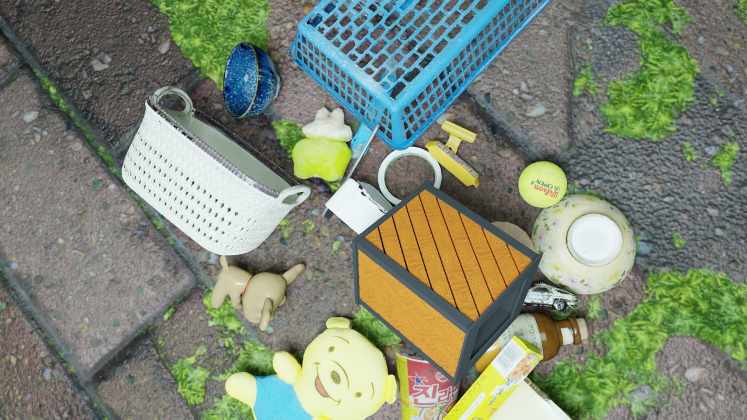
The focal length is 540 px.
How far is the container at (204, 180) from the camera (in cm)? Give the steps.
Edge pixels: (144, 102), (288, 212)
Actual size ≈ 25.9 cm
Apparent size = √((288 − 144)² + (212 − 102)²) = 181 px
Depth = focal length × actual size ÷ apparent size = 540 × 25.9 ÷ 181 = 77.3 cm
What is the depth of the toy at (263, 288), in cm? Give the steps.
Edge pixels: (220, 261), (286, 293)
Actual size ≈ 10.6 cm
Apparent size = √((286 − 220)² + (293 − 261)²) = 73 px
Depth = focal length × actual size ÷ apparent size = 540 × 10.6 ÷ 73 = 78.4 cm
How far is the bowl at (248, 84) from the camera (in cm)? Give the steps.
Edge pixels: (247, 42), (247, 117)
Actual size ≈ 11.7 cm
Apparent size = 117 − 42 = 75 px
Depth = focal length × actual size ÷ apparent size = 540 × 11.7 ÷ 75 = 84.2 cm
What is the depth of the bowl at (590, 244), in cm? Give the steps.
Edge pixels: (532, 243), (636, 243)
Actual size ≈ 14.4 cm
Apparent size = 636 − 532 = 104 px
Depth = focal length × actual size ÷ apparent size = 540 × 14.4 ÷ 104 = 74.8 cm
